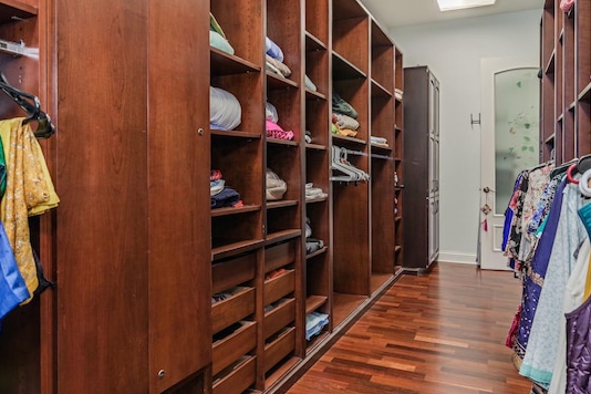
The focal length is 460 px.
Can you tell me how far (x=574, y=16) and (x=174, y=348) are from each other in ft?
7.62

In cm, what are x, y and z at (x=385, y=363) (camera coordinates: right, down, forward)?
(54, 99, 274)

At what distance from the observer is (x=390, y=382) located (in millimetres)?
2501

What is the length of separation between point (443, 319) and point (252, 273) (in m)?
1.97

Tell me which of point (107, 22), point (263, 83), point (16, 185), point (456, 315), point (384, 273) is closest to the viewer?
point (16, 185)

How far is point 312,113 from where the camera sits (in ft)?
9.68

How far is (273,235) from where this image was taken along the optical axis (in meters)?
2.34

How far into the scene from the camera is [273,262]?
7.77 feet

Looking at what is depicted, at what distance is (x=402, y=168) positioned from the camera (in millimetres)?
4981

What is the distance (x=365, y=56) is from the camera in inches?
143

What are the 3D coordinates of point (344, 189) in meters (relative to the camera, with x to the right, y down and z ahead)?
(0.42, -0.06, 3.89)

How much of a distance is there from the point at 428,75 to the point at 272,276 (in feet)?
11.2

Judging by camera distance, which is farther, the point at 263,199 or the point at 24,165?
the point at 263,199

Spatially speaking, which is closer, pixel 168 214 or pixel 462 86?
pixel 168 214

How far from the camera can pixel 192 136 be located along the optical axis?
161cm

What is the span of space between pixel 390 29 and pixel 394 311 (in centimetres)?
374

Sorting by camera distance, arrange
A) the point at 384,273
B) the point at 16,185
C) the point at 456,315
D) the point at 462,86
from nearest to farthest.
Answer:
the point at 16,185
the point at 456,315
the point at 384,273
the point at 462,86

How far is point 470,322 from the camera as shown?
3.44 m

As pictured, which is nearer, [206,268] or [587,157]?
[587,157]

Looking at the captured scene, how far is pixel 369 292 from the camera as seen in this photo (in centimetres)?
381

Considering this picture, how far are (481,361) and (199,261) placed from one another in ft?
6.45

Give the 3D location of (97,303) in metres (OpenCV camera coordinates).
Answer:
(-0.54, 0.29, 1.29)

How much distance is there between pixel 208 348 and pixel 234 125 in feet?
3.16
